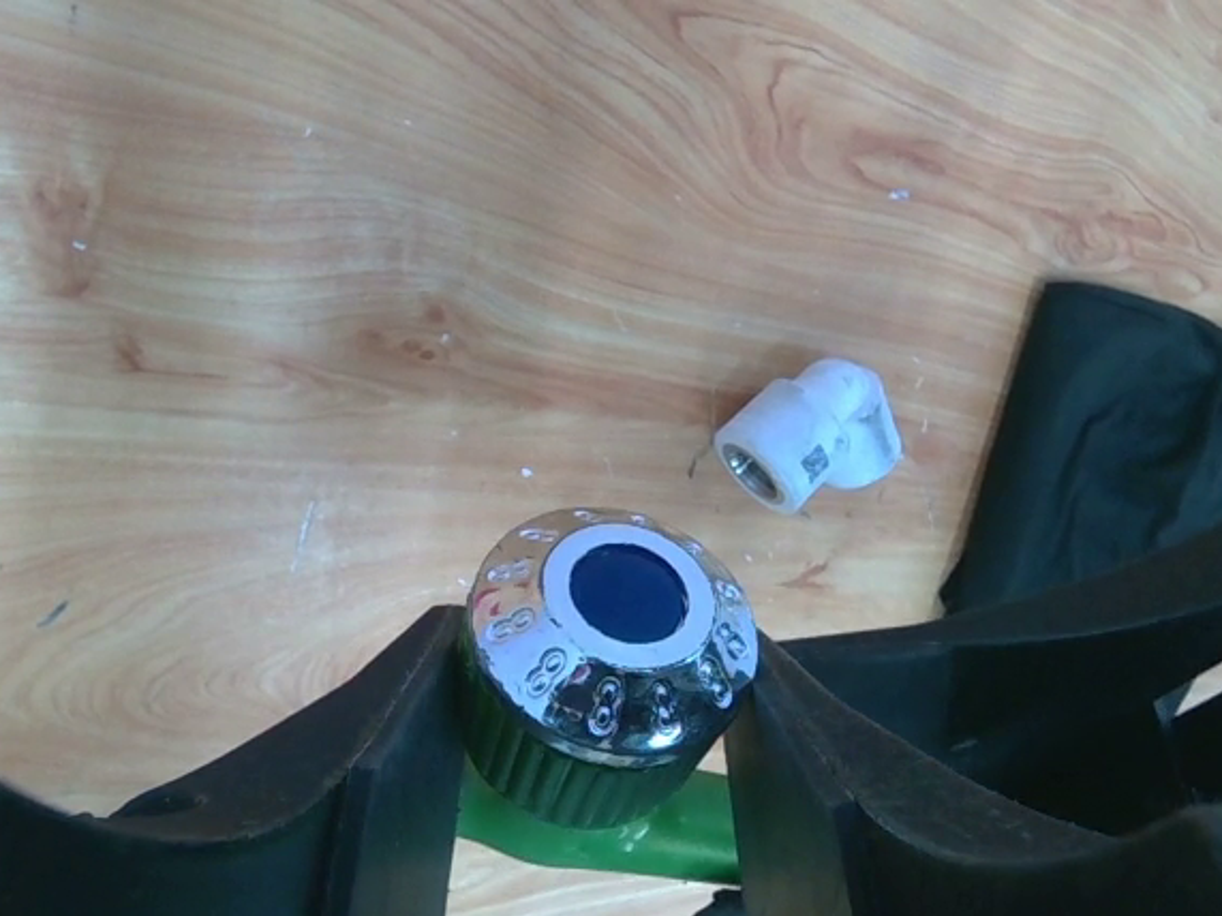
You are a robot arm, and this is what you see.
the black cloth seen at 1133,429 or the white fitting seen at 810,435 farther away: the black cloth
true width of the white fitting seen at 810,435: 4 cm
